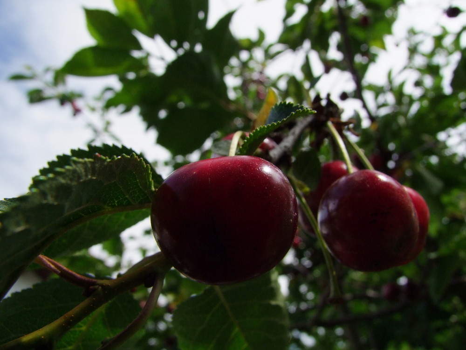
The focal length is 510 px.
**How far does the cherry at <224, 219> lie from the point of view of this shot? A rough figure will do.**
70 millimeters.

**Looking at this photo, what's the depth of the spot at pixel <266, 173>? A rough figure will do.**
73 millimeters.

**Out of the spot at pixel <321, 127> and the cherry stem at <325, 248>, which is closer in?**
The cherry stem at <325, 248>.

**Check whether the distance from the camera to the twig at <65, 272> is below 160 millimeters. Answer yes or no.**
Yes.

